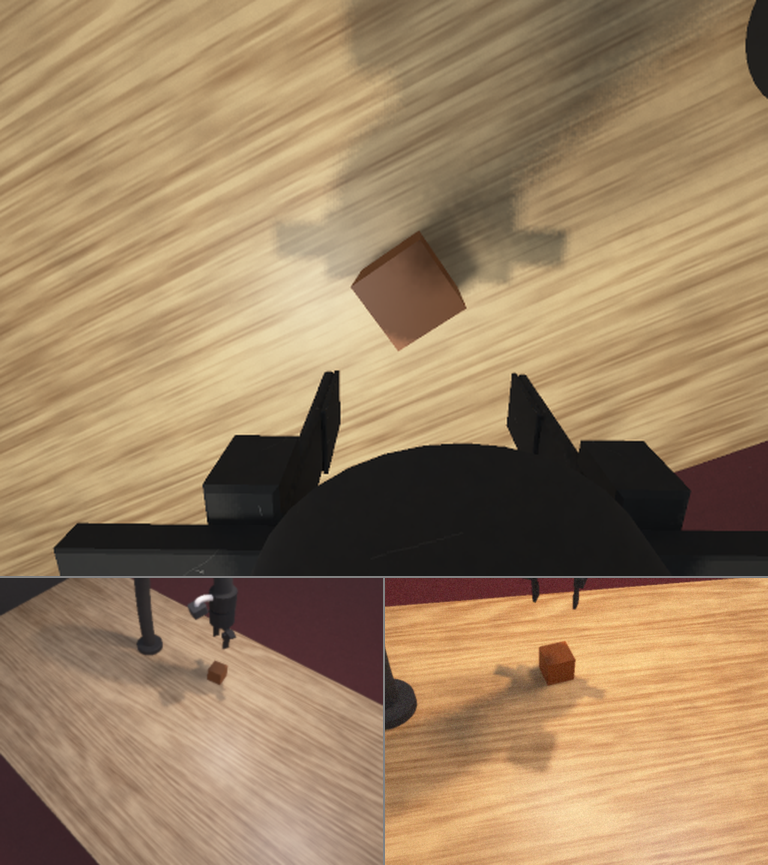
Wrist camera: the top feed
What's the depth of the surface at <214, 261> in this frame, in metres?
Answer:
0.268 metres
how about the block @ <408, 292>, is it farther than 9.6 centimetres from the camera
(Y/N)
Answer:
Y
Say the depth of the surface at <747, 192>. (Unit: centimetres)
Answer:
22.9 centimetres
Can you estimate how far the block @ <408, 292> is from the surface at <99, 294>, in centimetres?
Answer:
22.1 centimetres
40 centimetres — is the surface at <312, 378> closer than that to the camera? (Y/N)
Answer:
Y
